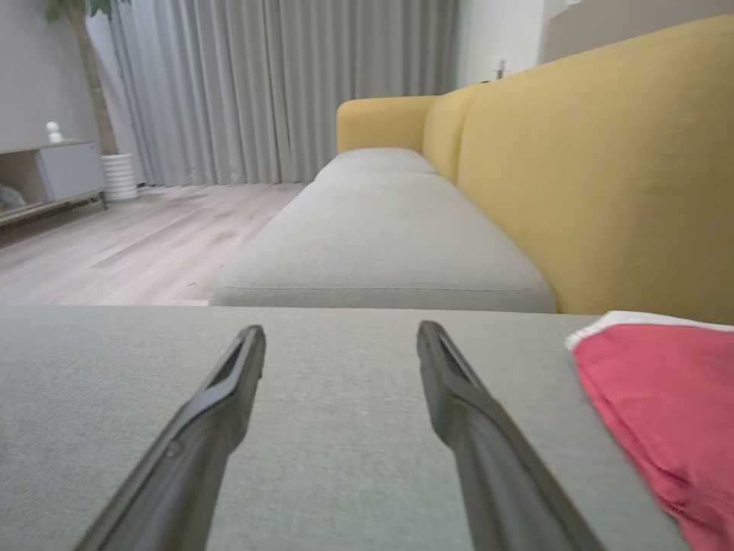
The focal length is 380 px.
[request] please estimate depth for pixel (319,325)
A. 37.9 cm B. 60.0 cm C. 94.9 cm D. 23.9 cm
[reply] A
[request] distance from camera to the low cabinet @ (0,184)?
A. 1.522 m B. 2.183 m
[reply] B
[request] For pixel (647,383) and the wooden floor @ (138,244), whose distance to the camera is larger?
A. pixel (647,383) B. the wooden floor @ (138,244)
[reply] B
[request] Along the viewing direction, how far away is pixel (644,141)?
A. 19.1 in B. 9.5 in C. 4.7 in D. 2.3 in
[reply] A
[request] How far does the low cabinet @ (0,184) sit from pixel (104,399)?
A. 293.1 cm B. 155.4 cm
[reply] A
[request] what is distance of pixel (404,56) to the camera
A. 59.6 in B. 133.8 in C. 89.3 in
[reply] B
